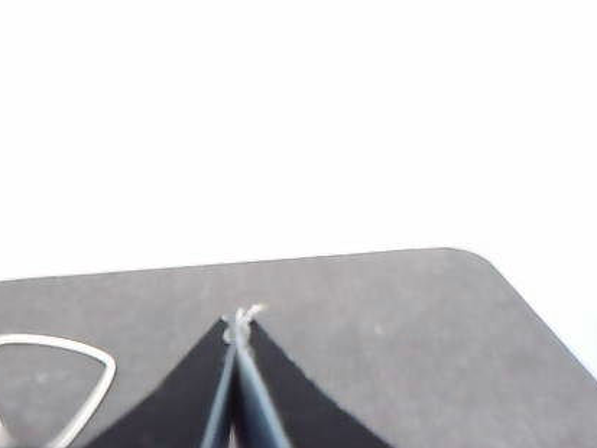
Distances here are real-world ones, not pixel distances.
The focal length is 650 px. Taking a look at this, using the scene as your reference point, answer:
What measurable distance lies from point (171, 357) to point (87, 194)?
0.250m

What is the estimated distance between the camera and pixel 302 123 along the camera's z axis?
2.572 ft

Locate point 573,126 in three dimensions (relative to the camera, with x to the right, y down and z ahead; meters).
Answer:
(0.336, -0.121, 0.831)

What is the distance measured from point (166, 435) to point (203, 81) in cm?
69.4

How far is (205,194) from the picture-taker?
0.811 m

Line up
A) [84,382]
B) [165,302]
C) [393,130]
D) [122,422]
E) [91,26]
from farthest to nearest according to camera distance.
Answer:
[393,130]
[165,302]
[91,26]
[84,382]
[122,422]

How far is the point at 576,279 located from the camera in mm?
946

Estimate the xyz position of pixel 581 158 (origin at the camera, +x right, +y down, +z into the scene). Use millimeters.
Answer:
(355, -84, 854)

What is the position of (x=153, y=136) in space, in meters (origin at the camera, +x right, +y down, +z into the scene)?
(-0.173, -0.105, 0.767)

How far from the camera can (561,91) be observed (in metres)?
0.808

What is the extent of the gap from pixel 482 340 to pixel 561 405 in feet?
0.342

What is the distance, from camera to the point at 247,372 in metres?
0.111

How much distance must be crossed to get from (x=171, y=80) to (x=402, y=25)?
270mm

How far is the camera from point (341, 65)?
0.757m

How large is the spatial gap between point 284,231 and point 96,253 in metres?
0.246

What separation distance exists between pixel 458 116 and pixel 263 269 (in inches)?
11.97

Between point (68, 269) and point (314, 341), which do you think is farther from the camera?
point (68, 269)

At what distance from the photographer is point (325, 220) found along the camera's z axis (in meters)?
0.852

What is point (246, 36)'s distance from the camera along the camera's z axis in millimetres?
727

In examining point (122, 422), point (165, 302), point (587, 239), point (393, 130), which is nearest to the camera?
point (122, 422)

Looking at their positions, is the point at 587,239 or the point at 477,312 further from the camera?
the point at 587,239

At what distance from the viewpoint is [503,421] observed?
612 millimetres

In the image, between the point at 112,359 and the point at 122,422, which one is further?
the point at 112,359
